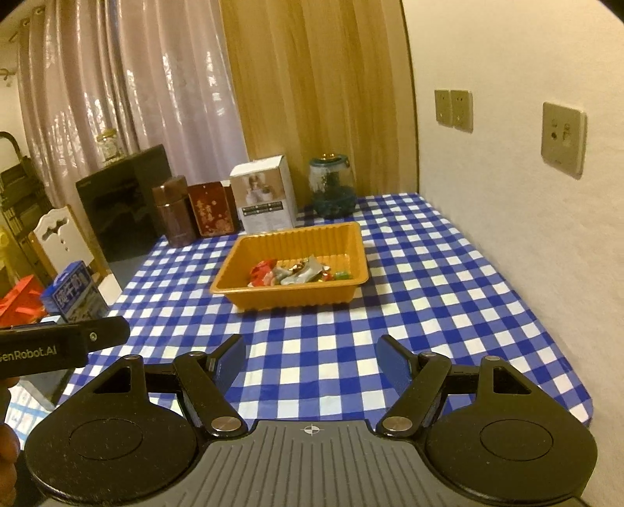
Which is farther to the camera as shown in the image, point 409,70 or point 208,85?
point 208,85

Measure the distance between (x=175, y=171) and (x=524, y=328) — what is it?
1846mm

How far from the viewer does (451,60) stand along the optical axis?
0.456m

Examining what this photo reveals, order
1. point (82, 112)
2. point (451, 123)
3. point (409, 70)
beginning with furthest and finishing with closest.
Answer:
point (82, 112) > point (409, 70) > point (451, 123)

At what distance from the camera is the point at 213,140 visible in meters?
1.535

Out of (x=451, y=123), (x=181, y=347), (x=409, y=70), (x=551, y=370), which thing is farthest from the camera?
(x=409, y=70)

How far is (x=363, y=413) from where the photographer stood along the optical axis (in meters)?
0.325

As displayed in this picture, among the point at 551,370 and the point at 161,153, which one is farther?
the point at 161,153

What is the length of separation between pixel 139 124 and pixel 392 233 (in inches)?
64.37

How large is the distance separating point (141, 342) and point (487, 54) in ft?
2.732

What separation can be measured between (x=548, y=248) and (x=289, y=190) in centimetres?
63.9

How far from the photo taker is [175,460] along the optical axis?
4.2cm

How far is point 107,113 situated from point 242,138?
37.54 inches

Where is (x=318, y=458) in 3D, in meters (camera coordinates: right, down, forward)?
(0.001, 0.036, 0.048)

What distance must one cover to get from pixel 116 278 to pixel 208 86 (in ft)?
3.654

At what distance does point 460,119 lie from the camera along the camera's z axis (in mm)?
514

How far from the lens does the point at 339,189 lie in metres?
0.754

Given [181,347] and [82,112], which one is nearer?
[181,347]

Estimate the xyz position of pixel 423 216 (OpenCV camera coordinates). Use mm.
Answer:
(299, -143, 728)

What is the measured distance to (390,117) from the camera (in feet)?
2.469

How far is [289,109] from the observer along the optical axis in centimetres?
73.6

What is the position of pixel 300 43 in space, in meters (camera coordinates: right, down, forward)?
(-0.029, -0.622, 0.627)

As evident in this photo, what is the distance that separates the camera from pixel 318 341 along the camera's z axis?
0.443m
